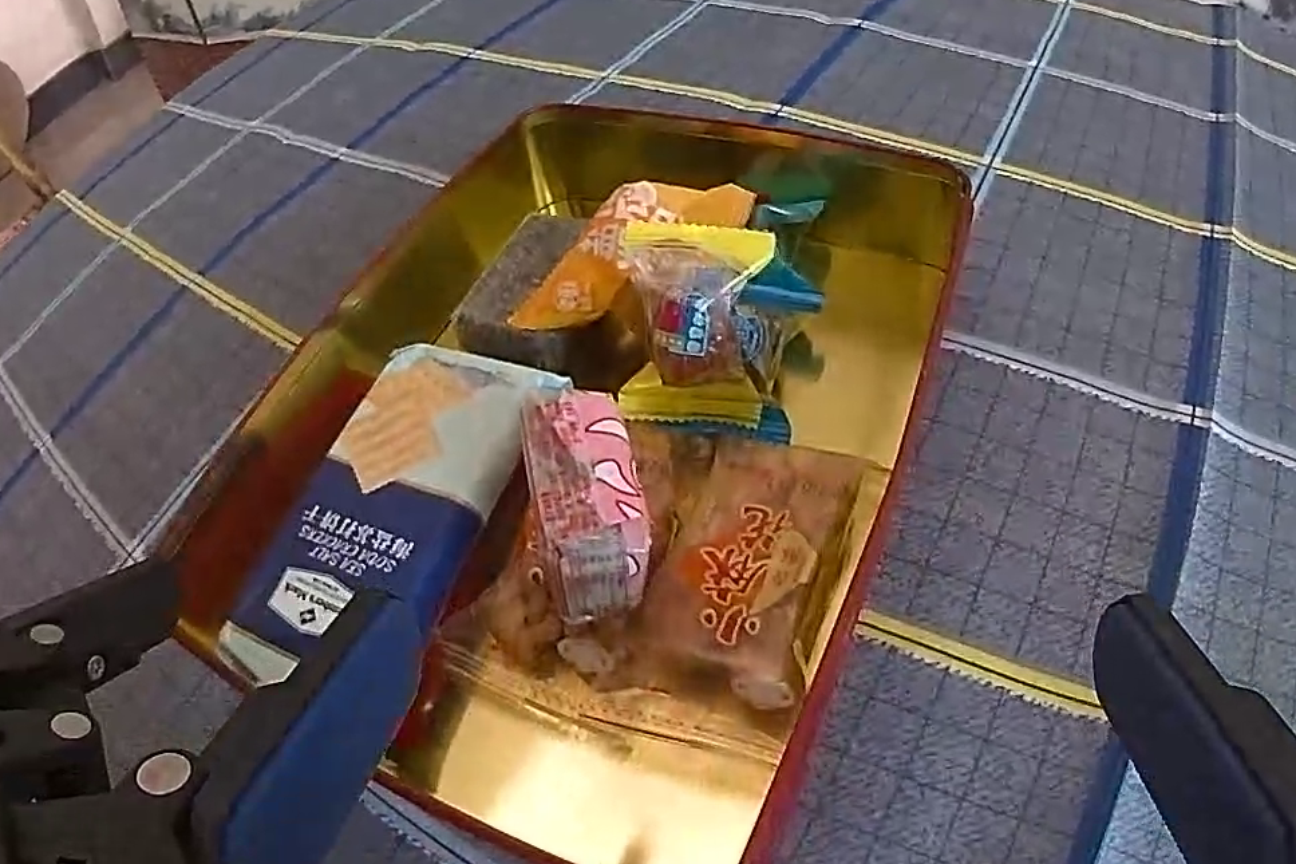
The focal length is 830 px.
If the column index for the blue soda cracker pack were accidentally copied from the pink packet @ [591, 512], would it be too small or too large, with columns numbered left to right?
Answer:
too large
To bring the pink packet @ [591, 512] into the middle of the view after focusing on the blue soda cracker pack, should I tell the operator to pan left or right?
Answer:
right
